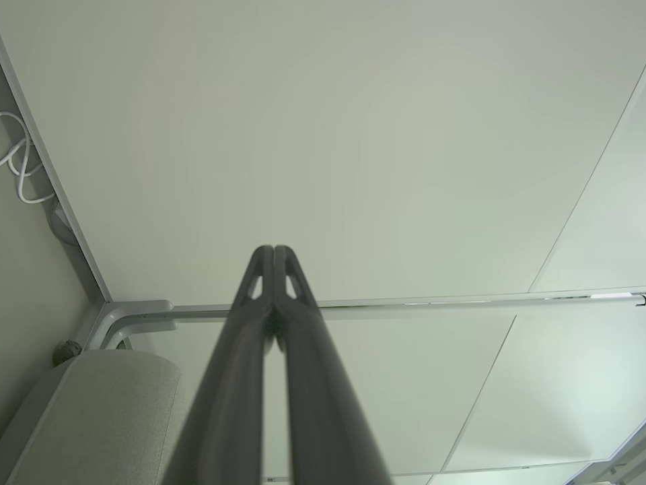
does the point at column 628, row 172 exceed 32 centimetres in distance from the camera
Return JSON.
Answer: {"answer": true}
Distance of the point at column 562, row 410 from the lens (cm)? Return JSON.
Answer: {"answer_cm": 132.4}
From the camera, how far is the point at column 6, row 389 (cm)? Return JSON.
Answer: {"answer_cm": 56.2}
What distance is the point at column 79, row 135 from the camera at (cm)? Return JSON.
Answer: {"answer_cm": 58.7}
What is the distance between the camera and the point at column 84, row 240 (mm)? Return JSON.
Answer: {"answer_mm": 717}
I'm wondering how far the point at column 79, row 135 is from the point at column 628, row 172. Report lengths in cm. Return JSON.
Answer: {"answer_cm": 118.8}
